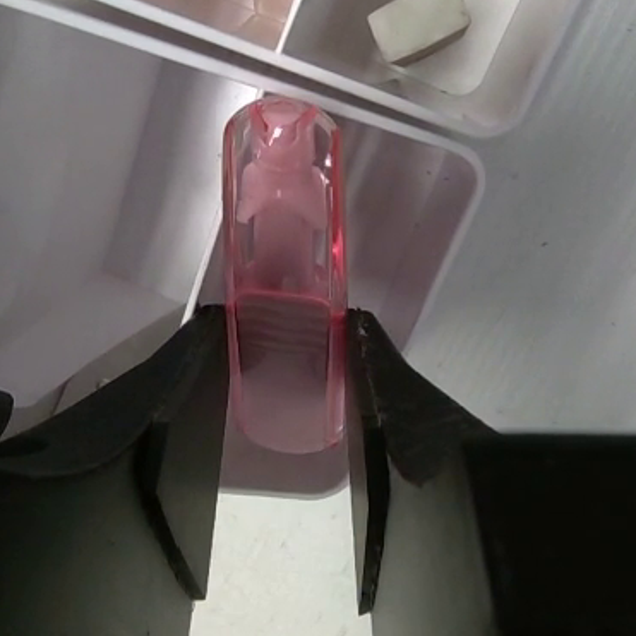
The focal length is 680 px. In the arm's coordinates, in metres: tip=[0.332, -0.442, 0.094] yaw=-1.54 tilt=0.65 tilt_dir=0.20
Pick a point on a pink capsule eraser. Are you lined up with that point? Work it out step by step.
Pink capsule eraser: pixel (283, 259)
Where the gripper would land if it went straight down: (288, 323)
Error right in the image ≈ 0.002 m
Error up in the image ≈ 0.019 m
Image right, in the arm's axes = (cos(yaw), sin(yaw)) = (cos(-1.54), sin(-1.54)) = (0.031, -1.000)
Image up, in the arm's axes = (-sin(yaw), cos(yaw)) = (1.000, 0.031)
Move = error right · image right + error up · image up = 0.002 · (0.031, -1.000) + 0.019 · (1.000, 0.031) = (0.019, -0.001) m
New position = tip + move = (0.332, -0.442) + (0.019, -0.001) = (0.351, -0.443) m
Length of the move = √(0.019² + (-0.001)²) = 0.019 m
Lined up (within 0.02 m)? 0.019 < 0.02, so yes
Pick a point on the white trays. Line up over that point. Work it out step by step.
White trays: pixel (465, 216)
Where the gripper would land if it went straight down: (288, 323)
Error right in the image ≈ 0.038 m
Error up in the image ≈ 0.024 m
Image right, in the arm's axes = (cos(yaw), sin(yaw)) = (cos(-1.54), sin(-1.54)) = (0.031, -1.000)
Image up, in the arm's axes = (-sin(yaw), cos(yaw)) = (1.000, 0.031)
Move = error right · image right + error up · image up = 0.038 · (0.031, -1.000) + 0.024 · (1.000, 0.031) = (0.025, -0.037) m
New position = tip + move = (0.332, -0.442) + (0.025, -0.037) = (0.357, -0.479) m
Length of the move = √(0.025² + (-0.037)²) = 0.045 m
Lined up to begin with (within 0.02 m)? 0.045 ≥ 0.02, so no
